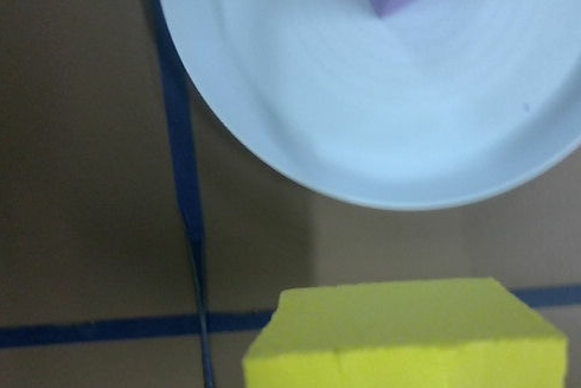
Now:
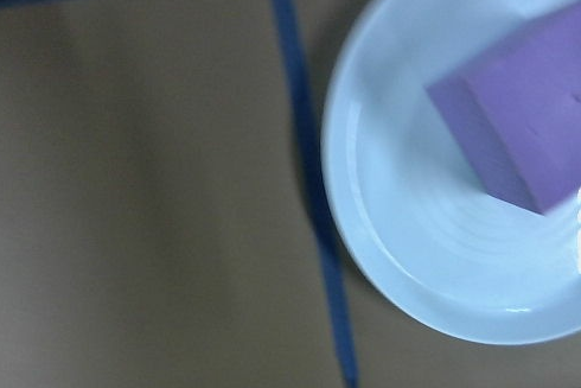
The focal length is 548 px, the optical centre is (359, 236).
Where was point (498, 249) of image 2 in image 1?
[385, 86]
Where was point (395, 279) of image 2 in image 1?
[243, 106]
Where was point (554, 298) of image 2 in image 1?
[456, 160]
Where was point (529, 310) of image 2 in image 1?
[422, 172]
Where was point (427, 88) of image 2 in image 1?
out of view
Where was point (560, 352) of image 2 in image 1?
[466, 240]
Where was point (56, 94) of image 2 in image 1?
out of view
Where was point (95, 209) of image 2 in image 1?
out of view
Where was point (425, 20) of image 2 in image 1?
out of view
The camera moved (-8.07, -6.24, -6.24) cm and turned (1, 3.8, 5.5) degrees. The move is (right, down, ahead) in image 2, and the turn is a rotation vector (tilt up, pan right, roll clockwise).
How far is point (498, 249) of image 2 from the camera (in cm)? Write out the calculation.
Match in image 1: (385, 86)
Lens distortion: small
With the camera's turn undone = (385, 86) rotated by (-1, -3.8, -5.5) degrees = (335, 96)
Disparity in x = 335 − 498 = -163 px
Pixels from centre = 335 − 359 = -24 px
Depth = (focal length × move right − pixels from centre × move ahead) / disparity = (548 × (-8.07) − (-24) × (-6.24)) / (-163) = (-4422.36 − 149.76) / (-163) = -4572.12 / (-163) = 28.0 cm
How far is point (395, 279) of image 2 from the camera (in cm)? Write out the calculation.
Match in image 1: (243, 106)
Lens distortion: small
With the camera's turn undone = (243, 106) rotated by (-1, -3.8, -5.5) degrees = (193, 128)
Disparity in x = 193 − 395 = -202 px
Pixels from centre = 193 − 359 = -166 px
Depth = (focal length × move right − pixels from centre × move ahead) / disparity = (548 × (-8.07) − (-166) × (-6.24)) / (-202) = (-4422.36 − 1035.84) / (-202) = -5458.2 / (-202) = 27.0 cm
